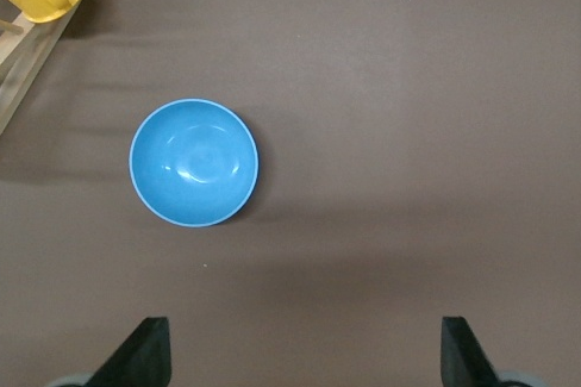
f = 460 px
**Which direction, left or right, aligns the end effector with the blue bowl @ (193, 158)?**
Left, judging by the image.

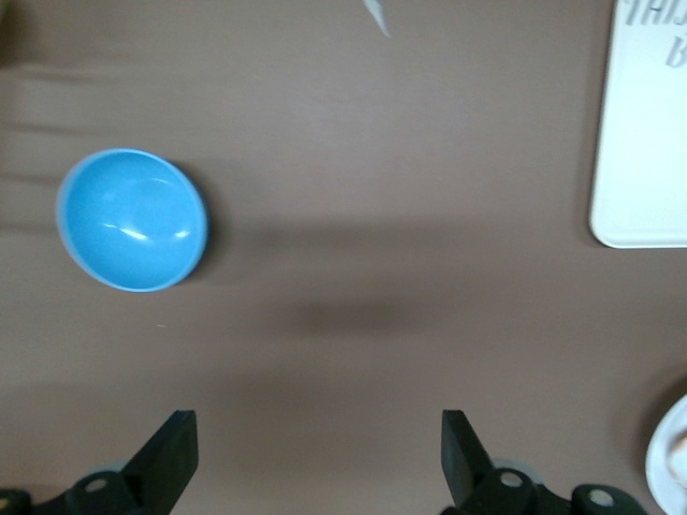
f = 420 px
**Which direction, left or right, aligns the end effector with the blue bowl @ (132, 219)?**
Left, judging by the image.

